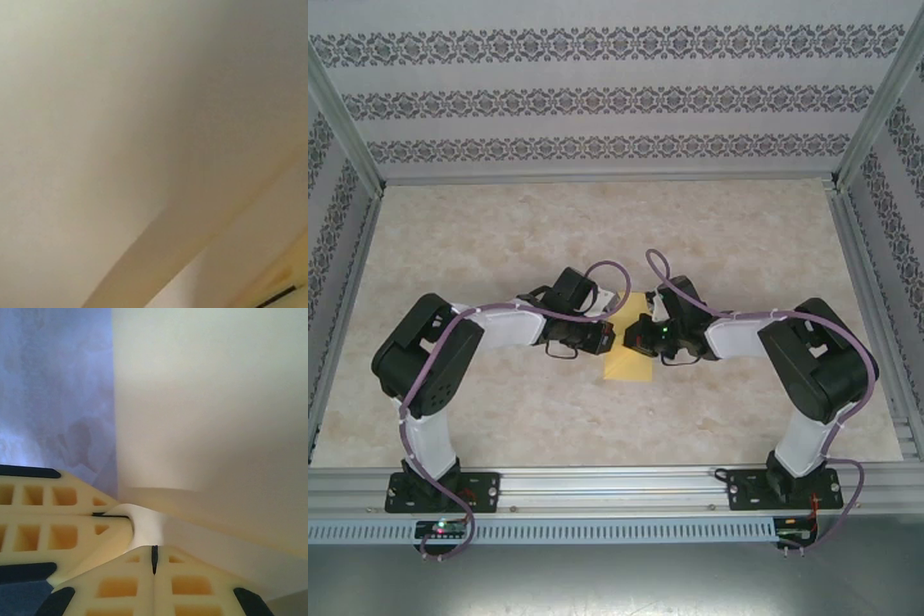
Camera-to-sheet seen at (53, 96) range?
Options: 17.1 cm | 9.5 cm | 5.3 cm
9.5 cm
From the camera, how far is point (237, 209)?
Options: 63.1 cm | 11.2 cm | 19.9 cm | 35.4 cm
11.2 cm
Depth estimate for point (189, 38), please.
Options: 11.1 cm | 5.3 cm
11.1 cm
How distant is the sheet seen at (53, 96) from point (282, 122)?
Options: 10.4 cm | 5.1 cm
5.1 cm
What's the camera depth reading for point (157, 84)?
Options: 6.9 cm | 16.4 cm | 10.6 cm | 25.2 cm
10.6 cm
